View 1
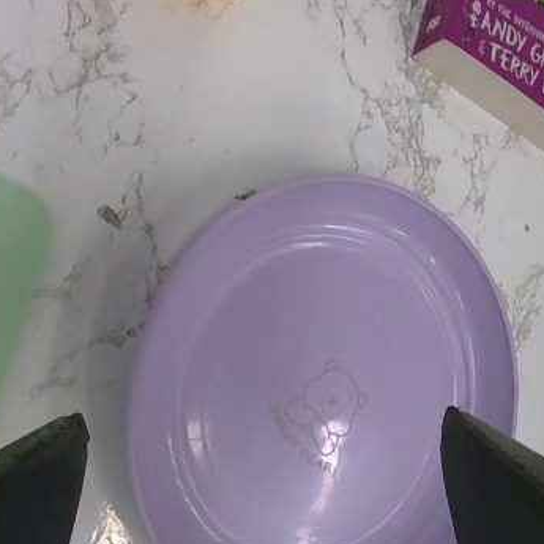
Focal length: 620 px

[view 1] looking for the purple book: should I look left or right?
right
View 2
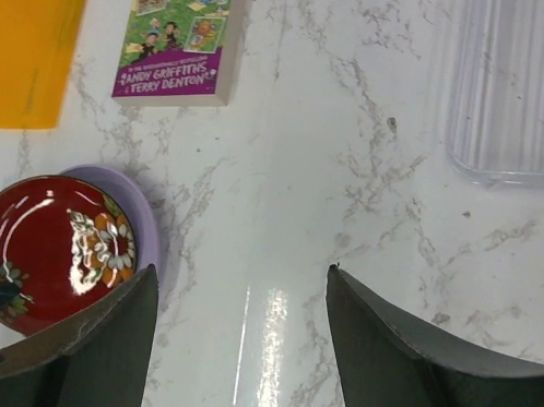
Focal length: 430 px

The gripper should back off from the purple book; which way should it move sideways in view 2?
right
